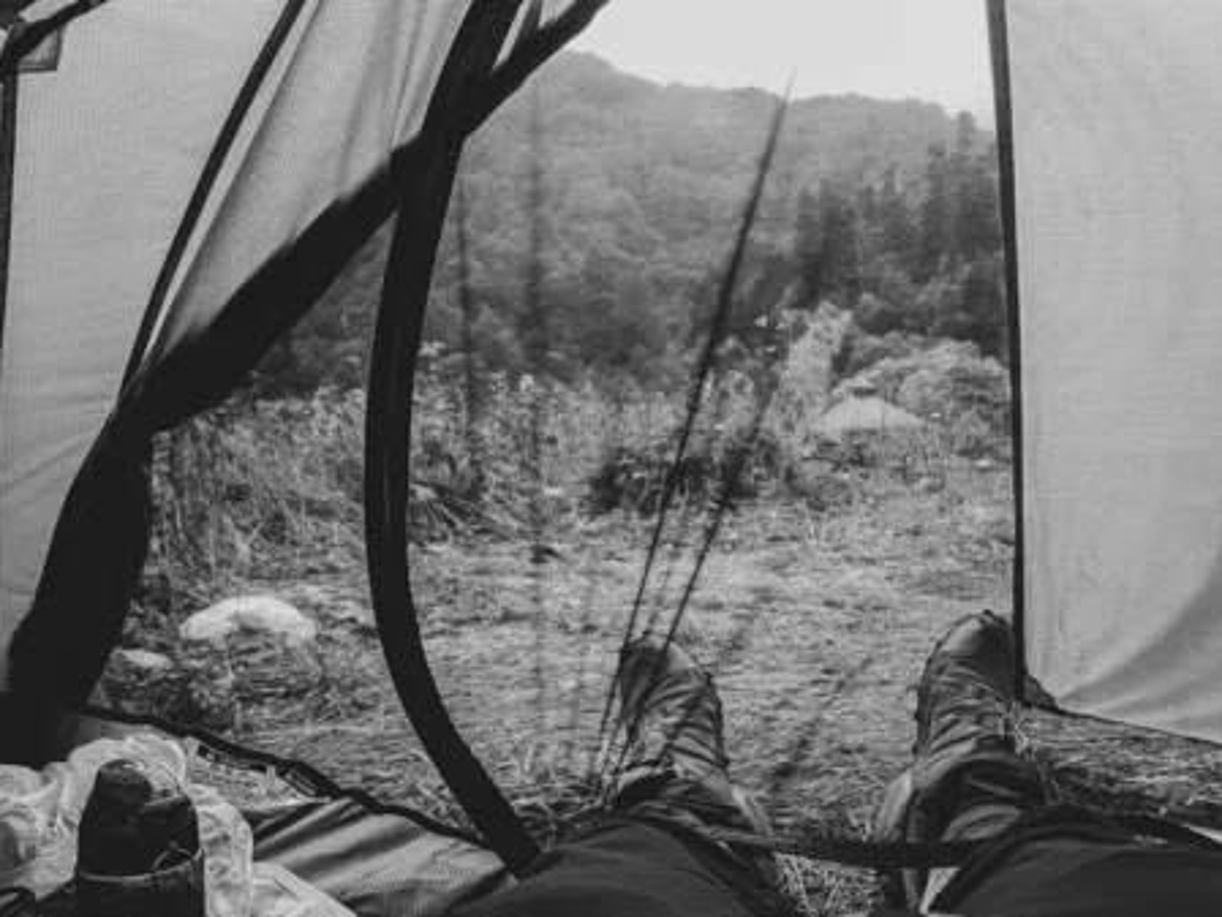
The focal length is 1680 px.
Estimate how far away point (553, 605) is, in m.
4.480
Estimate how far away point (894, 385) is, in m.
4.208
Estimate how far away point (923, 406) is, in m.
4.286
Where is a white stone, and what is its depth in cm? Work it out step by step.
Location: (251, 621)
Edges: (183, 621), (311, 621)
Size in the image = 311 - 183 = 128 px
True size ≈ 35.0 cm
Depth = focal length × true size / size in the image = 1680 × 35.0 / 128 = 459.4 cm
